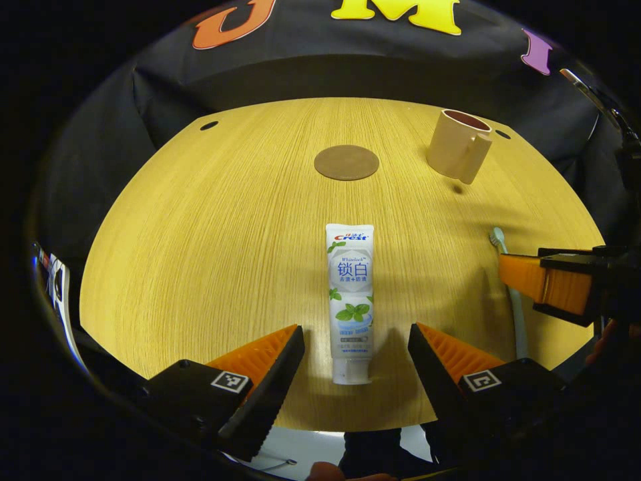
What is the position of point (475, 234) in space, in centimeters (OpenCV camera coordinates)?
(16.2, -0.8, 17.9)

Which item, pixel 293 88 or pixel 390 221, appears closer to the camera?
pixel 390 221

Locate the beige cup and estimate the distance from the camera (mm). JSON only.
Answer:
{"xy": [459, 152], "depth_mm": 194}

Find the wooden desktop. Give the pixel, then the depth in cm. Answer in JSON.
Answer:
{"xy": [214, 220], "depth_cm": 22.0}

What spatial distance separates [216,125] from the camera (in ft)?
1.343

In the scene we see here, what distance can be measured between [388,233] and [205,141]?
1.389 feet

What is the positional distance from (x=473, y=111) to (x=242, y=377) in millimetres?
810

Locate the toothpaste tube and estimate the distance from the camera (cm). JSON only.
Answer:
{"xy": [350, 300], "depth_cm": 13.7}

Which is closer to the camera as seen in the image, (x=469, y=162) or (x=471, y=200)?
(x=469, y=162)

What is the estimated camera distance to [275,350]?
107 mm

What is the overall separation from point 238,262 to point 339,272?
0.323ft

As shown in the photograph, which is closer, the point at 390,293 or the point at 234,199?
the point at 390,293

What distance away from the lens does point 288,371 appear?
0.100 metres

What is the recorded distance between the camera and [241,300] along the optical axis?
16.7 cm

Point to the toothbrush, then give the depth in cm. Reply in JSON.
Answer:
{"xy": [518, 319], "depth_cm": 11.6}

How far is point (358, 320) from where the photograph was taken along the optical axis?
0.129 m

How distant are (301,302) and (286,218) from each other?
0.097m

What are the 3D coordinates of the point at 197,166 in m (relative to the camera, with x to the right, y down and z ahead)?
(-0.215, -0.138, 0.294)

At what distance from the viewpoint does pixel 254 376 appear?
0.258 feet

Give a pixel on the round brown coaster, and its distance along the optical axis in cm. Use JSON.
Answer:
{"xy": [346, 162], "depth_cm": 25.5}

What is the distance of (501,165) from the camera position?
0.250 m

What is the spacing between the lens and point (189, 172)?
11.31 inches
